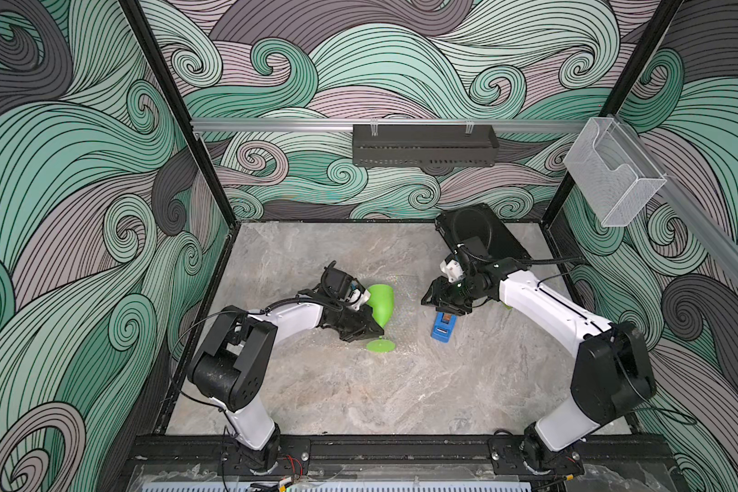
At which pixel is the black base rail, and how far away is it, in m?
(153, 450), 0.764 m
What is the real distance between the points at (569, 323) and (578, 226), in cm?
74.1
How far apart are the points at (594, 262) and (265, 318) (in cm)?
98.7
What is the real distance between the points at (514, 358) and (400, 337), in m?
0.316
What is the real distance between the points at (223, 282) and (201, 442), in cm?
46.4
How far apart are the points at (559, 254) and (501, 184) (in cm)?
33.5
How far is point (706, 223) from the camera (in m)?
0.658
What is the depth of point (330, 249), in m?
1.170
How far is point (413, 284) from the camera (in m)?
1.050
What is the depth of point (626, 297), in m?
0.899
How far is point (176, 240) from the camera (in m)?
0.947
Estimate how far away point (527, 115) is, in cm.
96.8
